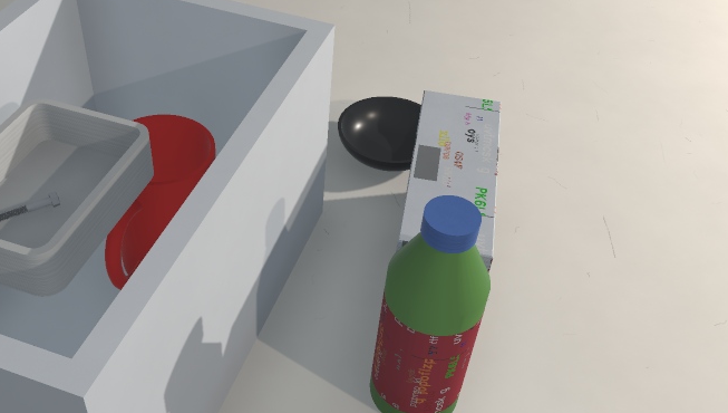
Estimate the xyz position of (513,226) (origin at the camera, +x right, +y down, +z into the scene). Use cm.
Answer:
(11.9, 1.6, 64.2)

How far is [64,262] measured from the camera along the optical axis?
0.42 m

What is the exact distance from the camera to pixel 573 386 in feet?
1.76

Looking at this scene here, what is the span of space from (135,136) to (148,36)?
0.10 meters

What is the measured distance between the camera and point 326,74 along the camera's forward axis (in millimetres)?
530

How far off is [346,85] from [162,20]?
0.830 feet

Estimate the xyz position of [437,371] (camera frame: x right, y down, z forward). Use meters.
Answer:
(0.042, 0.094, 0.461)

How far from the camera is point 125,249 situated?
546 millimetres

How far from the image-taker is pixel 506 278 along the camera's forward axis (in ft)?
1.97

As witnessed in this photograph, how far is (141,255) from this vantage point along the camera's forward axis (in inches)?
21.17

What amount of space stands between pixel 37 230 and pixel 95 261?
5.02 inches

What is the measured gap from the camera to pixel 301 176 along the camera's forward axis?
541mm

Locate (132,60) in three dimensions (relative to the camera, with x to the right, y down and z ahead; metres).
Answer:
(-0.168, -0.106, 0.573)

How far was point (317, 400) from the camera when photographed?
1.677 ft

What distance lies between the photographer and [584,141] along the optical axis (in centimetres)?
73.0

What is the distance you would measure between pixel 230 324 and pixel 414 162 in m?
0.16

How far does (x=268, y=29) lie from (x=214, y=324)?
198 mm
